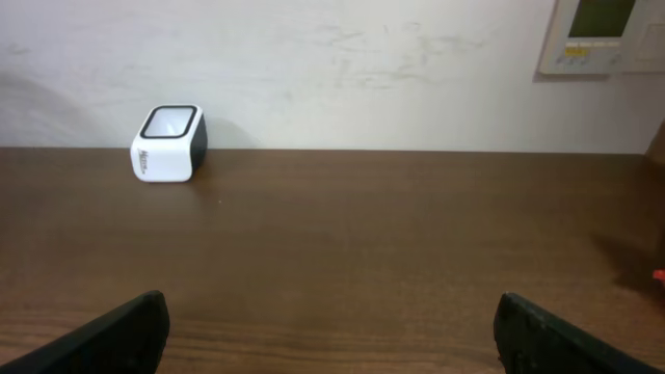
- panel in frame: YES.
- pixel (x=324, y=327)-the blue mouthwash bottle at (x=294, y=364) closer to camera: Blue mouthwash bottle not found.
